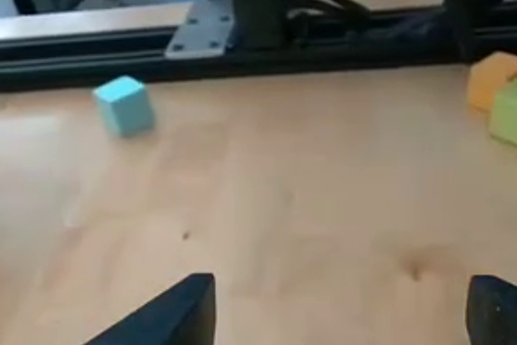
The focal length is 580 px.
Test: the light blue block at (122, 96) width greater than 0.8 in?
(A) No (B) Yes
B

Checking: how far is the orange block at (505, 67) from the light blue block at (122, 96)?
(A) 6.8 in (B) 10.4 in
B

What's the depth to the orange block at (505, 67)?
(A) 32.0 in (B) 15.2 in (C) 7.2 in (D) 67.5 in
B

